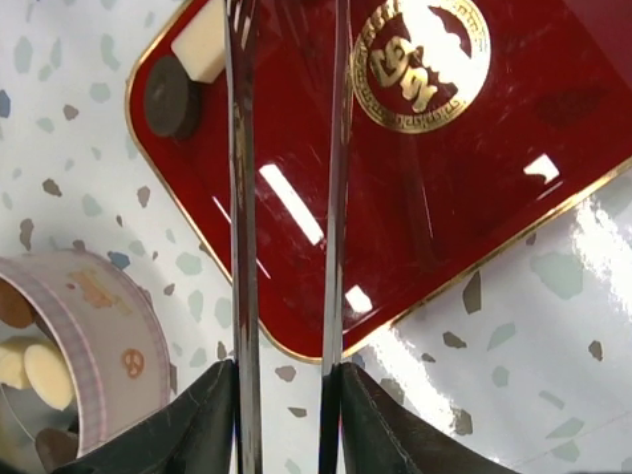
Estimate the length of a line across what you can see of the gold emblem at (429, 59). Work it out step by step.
Physical size ≈ 5.5 cm
Endpoints: (352, 59), (489, 59)
Apparent size = 489 − 352 = 137 px
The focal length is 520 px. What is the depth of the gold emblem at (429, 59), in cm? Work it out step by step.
Depth = focal length × physical size / apparent size = 520 × 5.5 / 137 = 20.9 cm
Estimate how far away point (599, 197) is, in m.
0.20
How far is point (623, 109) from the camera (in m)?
0.19
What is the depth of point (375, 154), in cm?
22.3
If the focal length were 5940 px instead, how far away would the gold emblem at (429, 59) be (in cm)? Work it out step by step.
Depth = focal length × physical size / apparent size = 5940 × 5.5 / 137 = 238.5 cm
